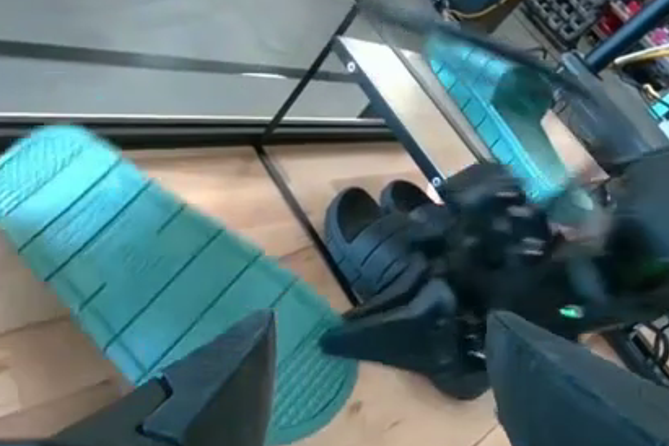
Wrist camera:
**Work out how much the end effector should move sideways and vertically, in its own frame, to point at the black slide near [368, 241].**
Right: 2.0cm / down: 11.6cm

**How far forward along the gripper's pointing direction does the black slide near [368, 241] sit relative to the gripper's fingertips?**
Approximately 37.6cm

